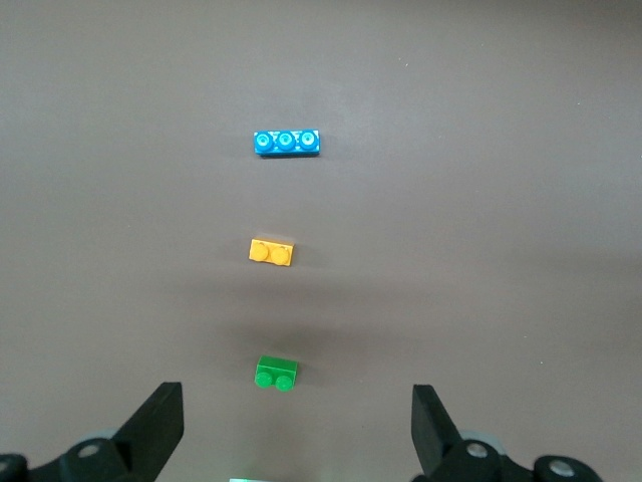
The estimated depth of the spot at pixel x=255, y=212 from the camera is 0.615 m.
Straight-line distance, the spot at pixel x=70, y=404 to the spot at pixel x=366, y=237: 0.579 m.
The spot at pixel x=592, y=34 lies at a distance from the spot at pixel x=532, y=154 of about 0.190 m.
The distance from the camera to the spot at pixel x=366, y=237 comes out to 0.622 m.
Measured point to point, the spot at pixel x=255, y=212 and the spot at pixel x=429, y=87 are 0.329 m apart.
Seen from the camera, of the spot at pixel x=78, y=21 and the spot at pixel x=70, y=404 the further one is the spot at pixel x=70, y=404.
